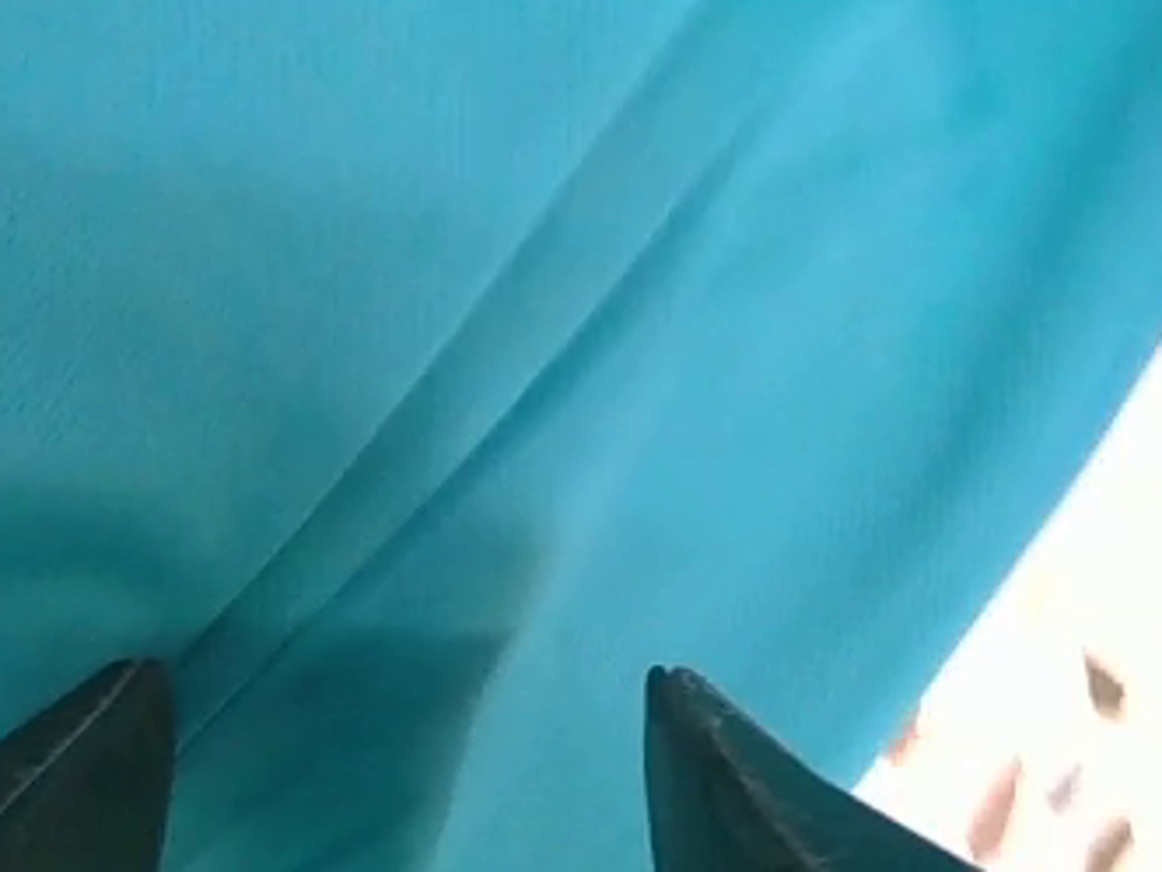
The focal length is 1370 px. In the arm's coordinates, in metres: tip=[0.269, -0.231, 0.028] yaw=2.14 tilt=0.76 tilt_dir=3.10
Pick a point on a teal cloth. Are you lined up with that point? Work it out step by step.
Teal cloth: pixel (411, 176)
Where the gripper would land, going straight down: (345, 650)
Error right in the image ≈ 0.007 m
Error up in the image ≈ 0.055 m
Image right, in the arm's axes = (cos(yaw), sin(yaw)) = (cos(2.14), sin(2.14)) = (-0.539, 0.842)
Image up, in the arm's axes = (-sin(yaw), cos(yaw)) = (-0.842, -0.539)
Move = error right · image right + error up · image up = 0.007 · (-0.539, 0.842) + 0.055 · (-0.842, -0.539) = (-0.050, -0.024) m
Goal = tip + move = (0.269, -0.231) + (-0.050, -0.024) = (0.219, -0.255) m
Length of the move = √((-0.050)² + (-0.024)²) = 0.055 m
Lined up (within 0.02 m)? 0.055 ≥ 0.02, so no
